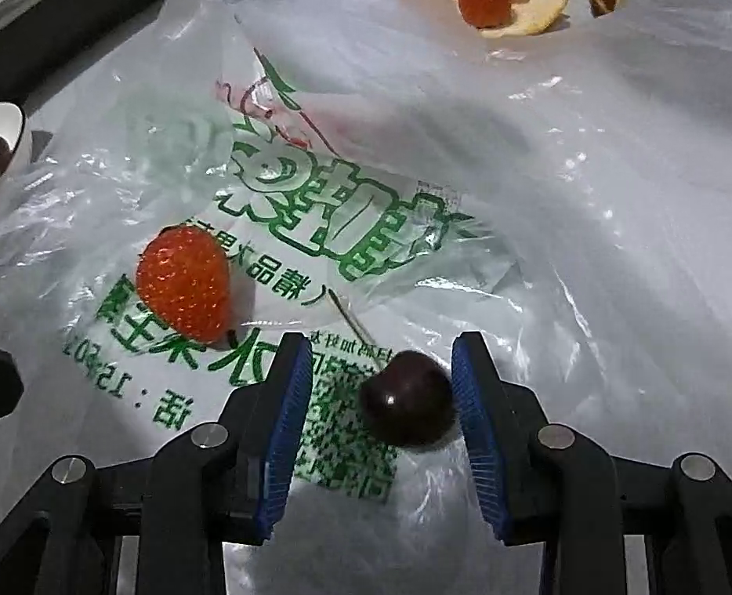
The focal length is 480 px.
(1) From where this photo was taken, how far away is the cherry? In centimetres, please. Answer in JSON.
Solution: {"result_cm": 12.2}
(2) In this picture, how far from the camera is the spot at [319, 427]? In centimetres, please. Answer in JSON.
Solution: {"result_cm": 14.3}
